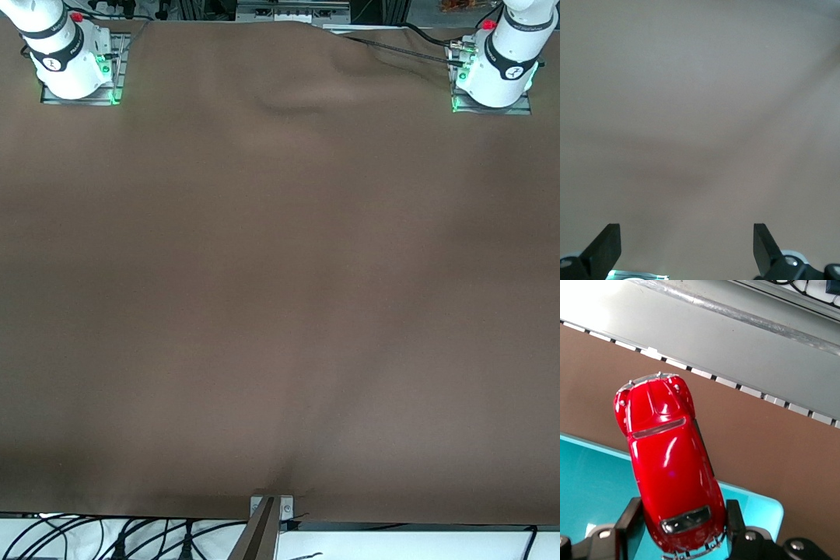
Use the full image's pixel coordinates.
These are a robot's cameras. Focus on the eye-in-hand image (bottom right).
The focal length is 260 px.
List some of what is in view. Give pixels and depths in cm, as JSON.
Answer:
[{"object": "red beetle toy", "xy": [668, 471], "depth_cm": 13.4}]

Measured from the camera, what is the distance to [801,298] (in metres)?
1.10

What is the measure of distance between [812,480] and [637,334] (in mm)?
1004

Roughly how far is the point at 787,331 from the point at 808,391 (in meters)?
0.30

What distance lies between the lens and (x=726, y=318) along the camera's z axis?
46.67 inches

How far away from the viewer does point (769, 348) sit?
118.9 cm

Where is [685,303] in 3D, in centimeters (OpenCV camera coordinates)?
(-6.8, -53.3, 117.7)

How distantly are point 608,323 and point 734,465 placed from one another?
102.5cm

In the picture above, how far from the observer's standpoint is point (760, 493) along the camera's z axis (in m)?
0.38

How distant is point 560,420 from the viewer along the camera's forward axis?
369mm

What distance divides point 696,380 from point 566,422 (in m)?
0.20

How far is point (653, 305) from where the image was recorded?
1168 millimetres

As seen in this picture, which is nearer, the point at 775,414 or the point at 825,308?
the point at 775,414

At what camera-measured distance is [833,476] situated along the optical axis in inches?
15.43

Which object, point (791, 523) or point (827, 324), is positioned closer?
point (791, 523)

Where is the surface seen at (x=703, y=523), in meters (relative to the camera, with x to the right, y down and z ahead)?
(0.002, 0.052, 0.131)

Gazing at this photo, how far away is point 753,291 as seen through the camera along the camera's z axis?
1.20 m
